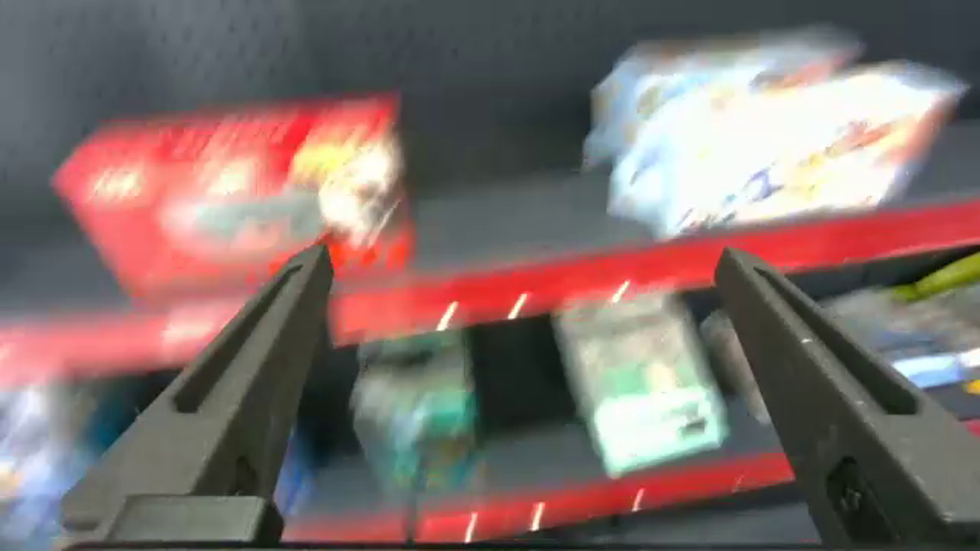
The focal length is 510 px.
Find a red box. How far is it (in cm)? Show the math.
Position in the image: (202, 193)
Endpoints: (77, 217), (400, 182)
Size in the image = sqrt((400 - 77)**2 + (217 - 182)**2) = 325 px
Physical size ~ 24.2 cm
Distance = focal length * physical size / size in the image = 510 * 24.2 / 325 = 38.0 cm
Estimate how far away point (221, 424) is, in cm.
8.0
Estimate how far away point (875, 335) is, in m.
0.779
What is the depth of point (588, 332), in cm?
73.5
